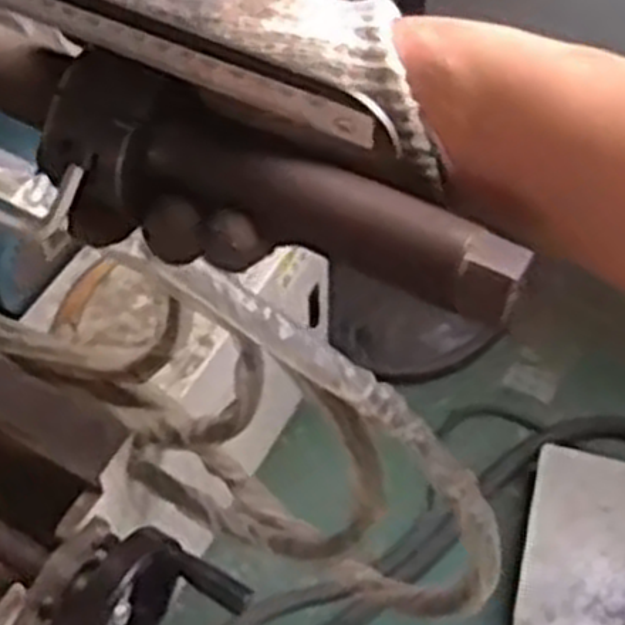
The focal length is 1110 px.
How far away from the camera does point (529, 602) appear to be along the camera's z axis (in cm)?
150.4

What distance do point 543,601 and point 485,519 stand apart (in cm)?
55.1

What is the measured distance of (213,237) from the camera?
0.39m

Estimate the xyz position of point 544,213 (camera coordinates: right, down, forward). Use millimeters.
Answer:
(79, -34, 378)

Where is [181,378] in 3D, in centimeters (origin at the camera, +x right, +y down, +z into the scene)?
(-14.8, 7.2, 126.8)

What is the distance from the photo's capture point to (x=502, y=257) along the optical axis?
1.192 feet

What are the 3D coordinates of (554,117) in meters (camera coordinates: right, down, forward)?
(0.080, -0.065, 0.363)

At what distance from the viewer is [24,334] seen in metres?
1.24

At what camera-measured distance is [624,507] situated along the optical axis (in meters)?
1.56

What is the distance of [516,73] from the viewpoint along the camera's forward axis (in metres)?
0.36

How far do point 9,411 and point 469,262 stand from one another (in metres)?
0.80

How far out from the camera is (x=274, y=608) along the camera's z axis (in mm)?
1525

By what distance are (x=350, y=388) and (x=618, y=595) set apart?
29.55 inches

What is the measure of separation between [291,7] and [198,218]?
81 millimetres

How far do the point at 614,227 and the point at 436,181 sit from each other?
62 millimetres

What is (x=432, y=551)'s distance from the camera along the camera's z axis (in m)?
1.51

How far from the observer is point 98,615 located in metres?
0.97

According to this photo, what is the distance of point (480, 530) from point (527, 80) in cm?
69.2
